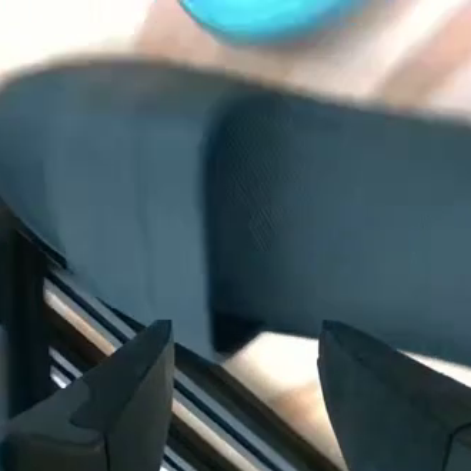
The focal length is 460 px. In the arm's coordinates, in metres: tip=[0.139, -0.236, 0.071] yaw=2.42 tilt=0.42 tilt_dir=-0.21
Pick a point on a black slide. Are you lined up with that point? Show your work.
Black slide: at (249, 207)
Where the gripper would land: (295, 239)
Offset right in the image ≈ -0.016 m
Offset up in the image ≈ 0.010 m
Image right, in the arm's axes = (cos(yaw), sin(yaw)) = (cos(2.42), sin(2.42)) = (-0.751, 0.661)
Image up, in the arm's axes = (-sin(yaw), cos(yaw)) = (-0.661, -0.751)
Move = offset right * image right + offset up * image up = -0.016 * (-0.751, 0.661) + 0.010 * (-0.661, -0.751) = (0.005, -0.018) m
Goal = tip + move = (0.139, -0.236) + (0.005, -0.018) = (0.144, -0.254) m
Length of the move = sqrt(0.005^2 + (-0.018)^2) = 0.019 m
Lined up (within 0.02 m)? 0.019 < 0.02, so yes
